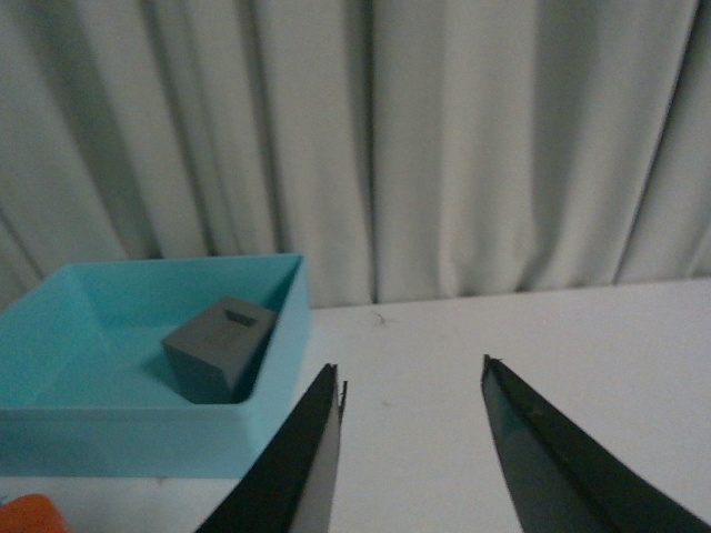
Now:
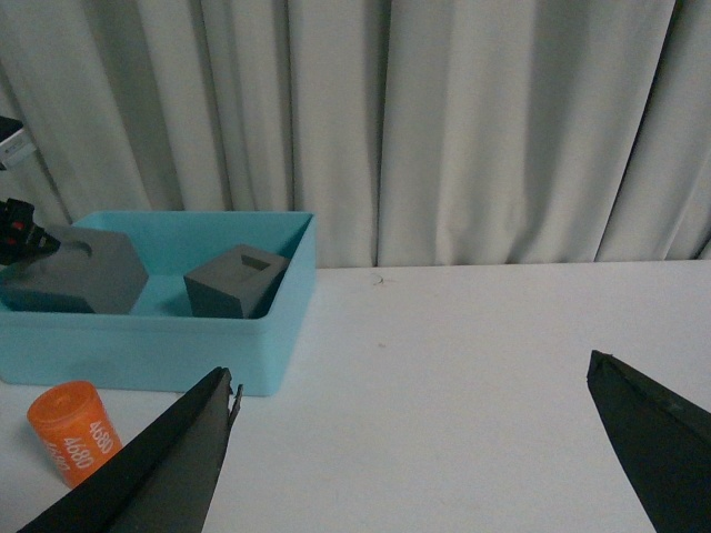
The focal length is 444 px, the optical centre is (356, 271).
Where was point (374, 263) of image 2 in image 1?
[373, 300]
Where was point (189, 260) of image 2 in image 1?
[172, 309]
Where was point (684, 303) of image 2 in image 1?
out of view
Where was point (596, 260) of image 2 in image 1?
[615, 283]
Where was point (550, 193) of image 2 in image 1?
[562, 216]
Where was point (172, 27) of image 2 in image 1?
[130, 63]
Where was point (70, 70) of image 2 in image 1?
[22, 117]
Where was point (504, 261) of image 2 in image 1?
[515, 289]
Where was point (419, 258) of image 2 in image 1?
[422, 291]
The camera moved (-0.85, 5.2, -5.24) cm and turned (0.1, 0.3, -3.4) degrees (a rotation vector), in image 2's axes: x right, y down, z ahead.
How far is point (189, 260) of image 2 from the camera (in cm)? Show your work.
In image 1: (172, 309)
Lens distortion: small
With the camera's turn undone = (172, 309) rotated by (-0.1, -0.3, 3.4) degrees = (167, 299)
Parallax in y = 299 − 260 = 39 px
Pixels from centre = 299 − 271 = 28 px
Depth = (focal length × move down − pixels from centre × move ahead) ÷ parallax = (444 × 5.2 − 28 × (-5.24)) ÷ 39 = (2308.8 − (-146.72)) ÷ 39 = 2455.52 ÷ 39 = 63.0 cm
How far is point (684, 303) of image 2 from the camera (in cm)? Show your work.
In image 1: out of view, so can't triangulate
Depth ≈ 55.4 cm
